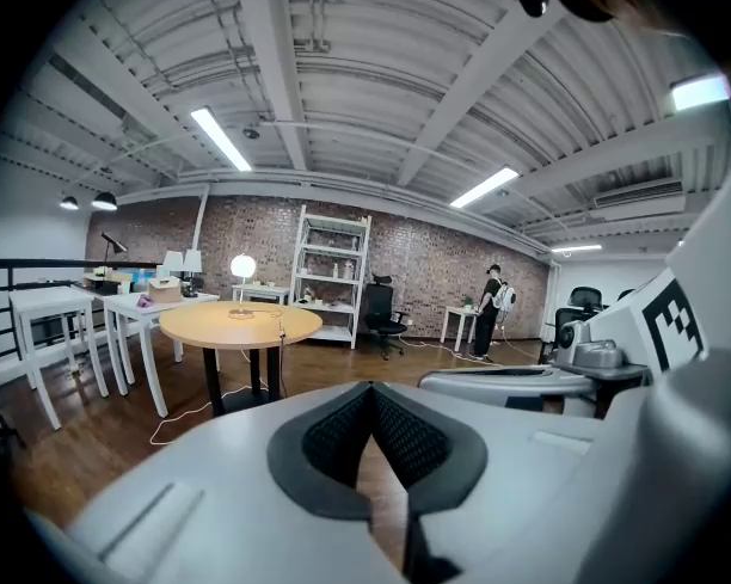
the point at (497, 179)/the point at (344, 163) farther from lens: the point at (344, 163)
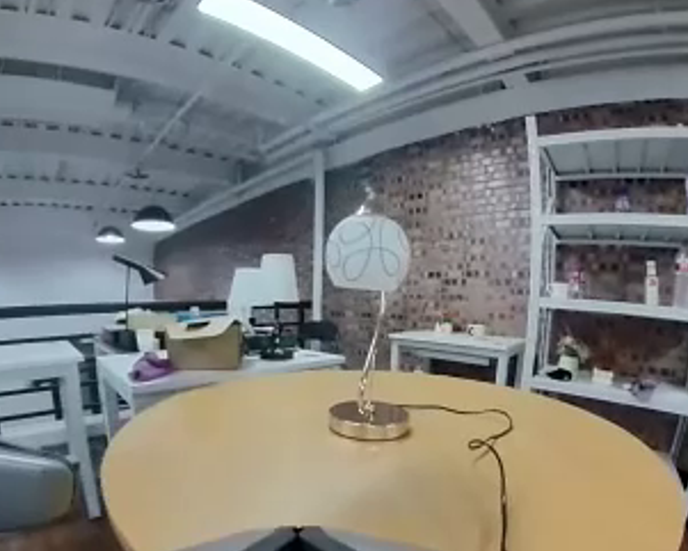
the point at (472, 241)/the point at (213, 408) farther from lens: the point at (472, 241)
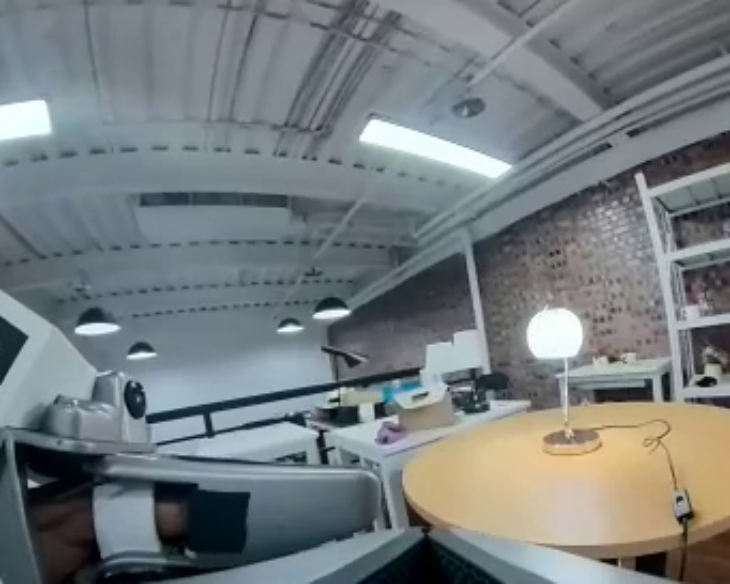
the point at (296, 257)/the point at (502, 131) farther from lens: the point at (296, 257)
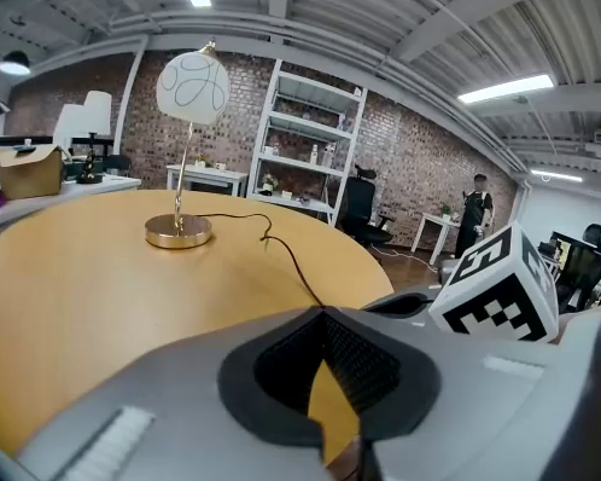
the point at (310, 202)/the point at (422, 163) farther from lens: the point at (422, 163)
